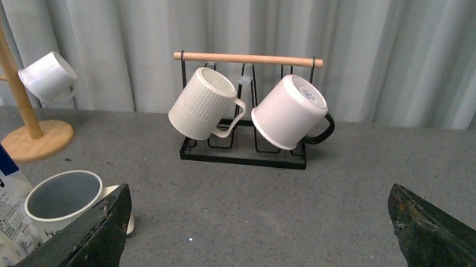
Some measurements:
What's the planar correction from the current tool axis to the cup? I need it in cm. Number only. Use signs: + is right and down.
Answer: (-21.4, +20.8)
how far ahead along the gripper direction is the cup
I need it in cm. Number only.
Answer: 20.8
